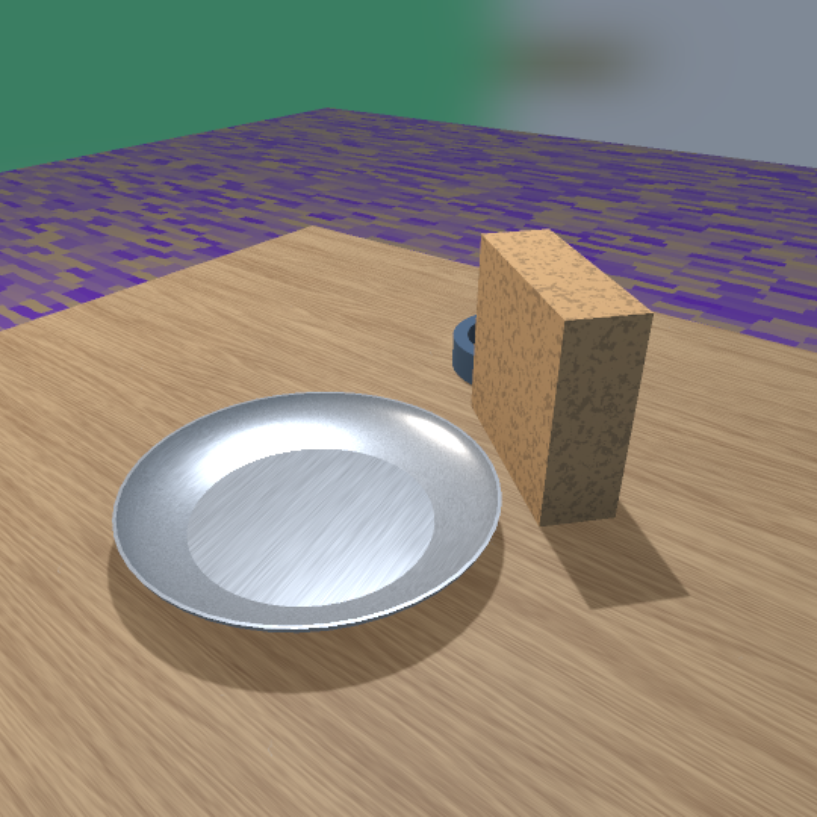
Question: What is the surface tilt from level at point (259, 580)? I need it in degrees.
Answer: 0 deg.

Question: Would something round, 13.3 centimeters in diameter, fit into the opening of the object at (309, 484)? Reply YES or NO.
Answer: YES.

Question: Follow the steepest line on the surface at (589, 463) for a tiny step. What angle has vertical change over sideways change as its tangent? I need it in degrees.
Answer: 90 deg.

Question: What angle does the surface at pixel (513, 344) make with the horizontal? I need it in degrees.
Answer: 90 deg.

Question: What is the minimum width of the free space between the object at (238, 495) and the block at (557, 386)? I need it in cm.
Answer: 1.9 centimeters.

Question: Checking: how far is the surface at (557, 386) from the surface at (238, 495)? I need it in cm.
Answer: 19.0 centimeters.

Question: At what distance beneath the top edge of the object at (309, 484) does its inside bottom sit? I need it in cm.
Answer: 2.2 centimeters.

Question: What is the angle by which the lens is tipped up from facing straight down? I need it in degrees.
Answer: 59 deg.

